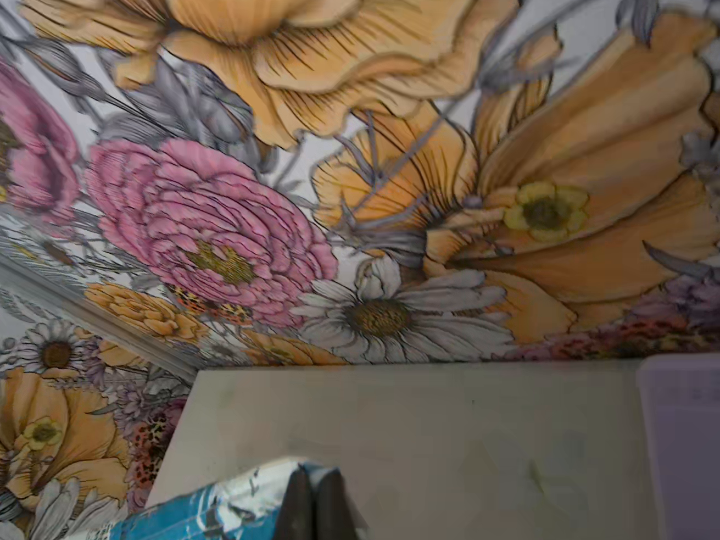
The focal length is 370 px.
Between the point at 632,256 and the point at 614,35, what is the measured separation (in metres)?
0.185

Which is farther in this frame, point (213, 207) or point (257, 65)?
point (213, 207)

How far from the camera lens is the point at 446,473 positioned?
19.04 inches

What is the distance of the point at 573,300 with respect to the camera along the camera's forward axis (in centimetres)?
39.9

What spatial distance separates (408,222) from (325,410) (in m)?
0.403

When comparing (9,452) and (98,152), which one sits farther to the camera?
(9,452)

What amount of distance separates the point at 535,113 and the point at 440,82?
0.207 feet

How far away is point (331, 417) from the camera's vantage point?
61.8 centimetres

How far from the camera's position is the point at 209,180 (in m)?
0.359

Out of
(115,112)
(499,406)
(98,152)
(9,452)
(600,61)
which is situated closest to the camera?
(600,61)

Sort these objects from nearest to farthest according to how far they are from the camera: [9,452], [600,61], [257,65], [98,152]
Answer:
[600,61], [257,65], [98,152], [9,452]

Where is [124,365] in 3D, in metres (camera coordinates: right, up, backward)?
(-0.552, -0.210, -0.795)

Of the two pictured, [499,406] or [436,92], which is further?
[499,406]

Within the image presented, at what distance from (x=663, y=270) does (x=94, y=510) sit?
1.002 metres

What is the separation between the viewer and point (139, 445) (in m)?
0.794

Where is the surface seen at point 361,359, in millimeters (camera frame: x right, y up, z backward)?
(-3, -148, -650)

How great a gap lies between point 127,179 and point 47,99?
94 millimetres

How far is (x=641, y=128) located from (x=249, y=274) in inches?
16.26

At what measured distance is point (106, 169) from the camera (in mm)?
375

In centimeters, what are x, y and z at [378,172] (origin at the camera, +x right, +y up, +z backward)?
(1.3, 7.4, -31.1)

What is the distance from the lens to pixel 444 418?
0.523 metres

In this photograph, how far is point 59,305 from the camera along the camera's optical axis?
698 millimetres

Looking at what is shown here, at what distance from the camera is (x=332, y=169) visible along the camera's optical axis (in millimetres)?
317
